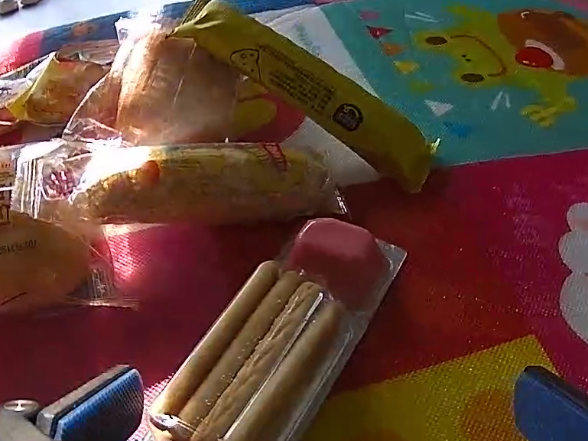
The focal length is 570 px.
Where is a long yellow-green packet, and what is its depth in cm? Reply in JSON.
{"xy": [333, 99], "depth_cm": 24.6}
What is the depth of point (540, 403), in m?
0.114
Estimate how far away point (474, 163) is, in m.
0.262
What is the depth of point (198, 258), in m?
0.220
